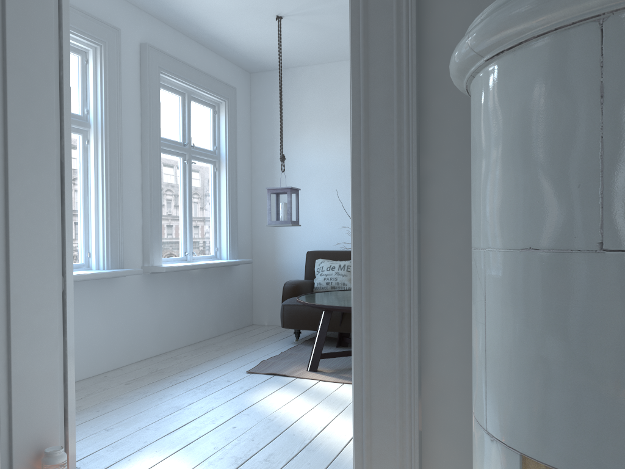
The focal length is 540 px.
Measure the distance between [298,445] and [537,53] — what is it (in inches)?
84.8

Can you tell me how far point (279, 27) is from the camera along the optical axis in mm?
4526

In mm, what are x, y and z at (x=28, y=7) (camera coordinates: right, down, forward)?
(-1061, -884, 2020)

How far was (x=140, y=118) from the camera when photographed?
4333 millimetres

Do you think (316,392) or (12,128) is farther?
(316,392)

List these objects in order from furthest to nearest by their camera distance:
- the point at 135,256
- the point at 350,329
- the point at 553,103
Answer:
the point at 350,329
the point at 135,256
the point at 553,103

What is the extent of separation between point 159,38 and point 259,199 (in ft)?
6.72

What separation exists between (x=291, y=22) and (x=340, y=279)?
92.0 inches

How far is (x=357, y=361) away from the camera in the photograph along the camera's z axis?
1.43 metres

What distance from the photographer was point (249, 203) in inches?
237

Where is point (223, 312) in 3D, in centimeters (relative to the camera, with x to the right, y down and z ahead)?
(-91, 69, 549)

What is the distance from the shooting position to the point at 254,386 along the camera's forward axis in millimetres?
3534

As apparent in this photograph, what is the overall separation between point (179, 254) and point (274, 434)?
2633 mm

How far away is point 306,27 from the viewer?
15.6ft

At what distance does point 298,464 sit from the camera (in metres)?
2.32

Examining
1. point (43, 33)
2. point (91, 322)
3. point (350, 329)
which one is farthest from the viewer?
point (350, 329)

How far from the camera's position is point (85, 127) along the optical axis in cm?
383

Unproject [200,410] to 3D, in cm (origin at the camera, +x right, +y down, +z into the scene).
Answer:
(-63, 94, 305)

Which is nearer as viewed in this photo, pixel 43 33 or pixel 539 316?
pixel 539 316

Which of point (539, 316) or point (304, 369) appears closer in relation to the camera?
point (539, 316)

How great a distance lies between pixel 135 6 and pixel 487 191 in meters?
4.16

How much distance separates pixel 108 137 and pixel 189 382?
184cm

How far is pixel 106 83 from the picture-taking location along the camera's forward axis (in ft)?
12.8
